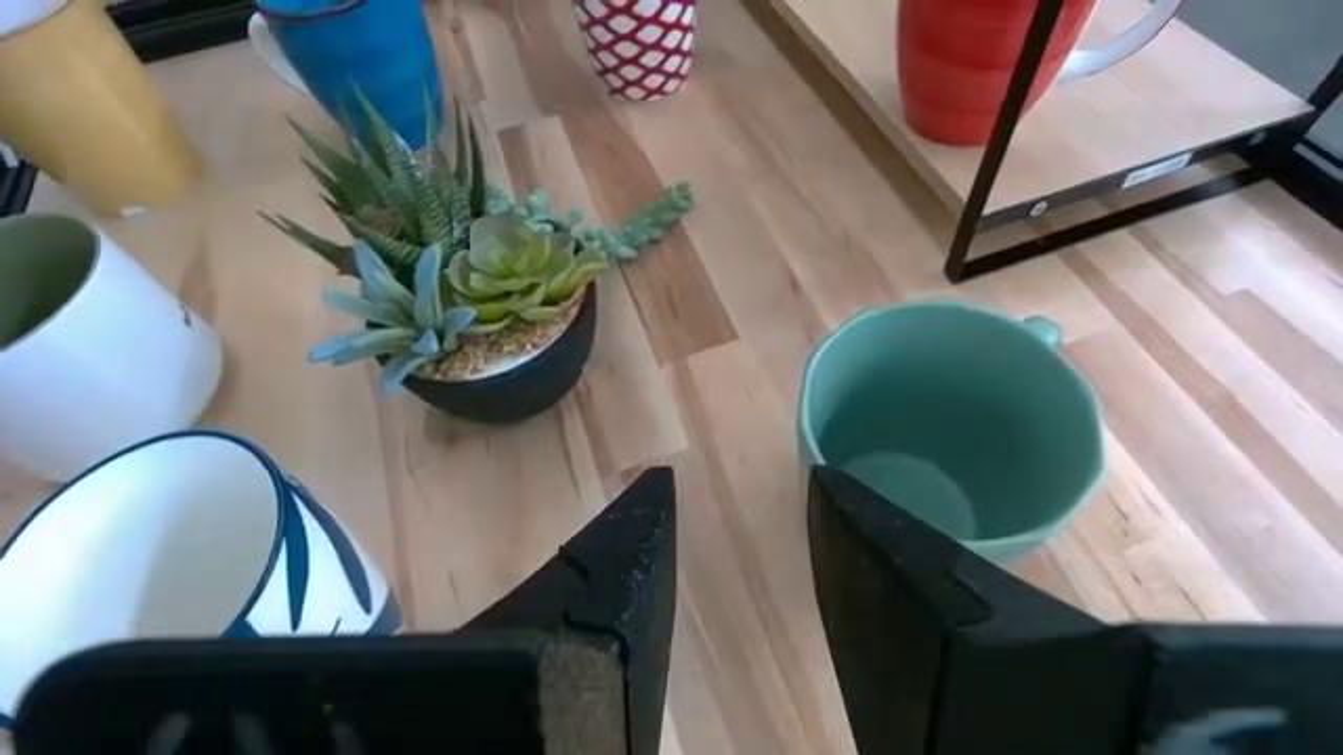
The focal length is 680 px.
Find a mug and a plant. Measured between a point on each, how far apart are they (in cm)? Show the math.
Mug: pixel (949, 410), depth ≈ 25.9 cm
Plant: pixel (412, 332), depth ≈ 25.4 cm
Difference across the image ≈ 20.5 cm
Depth difference = 25.9 − 25.4 = 0.5 cm
Total distance = √(difference across the image² + depth difference²) = √(20.5² + 0.5²) = 20.5 cm
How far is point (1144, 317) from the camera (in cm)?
33.5
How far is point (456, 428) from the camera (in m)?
0.33
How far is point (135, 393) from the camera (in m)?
0.30
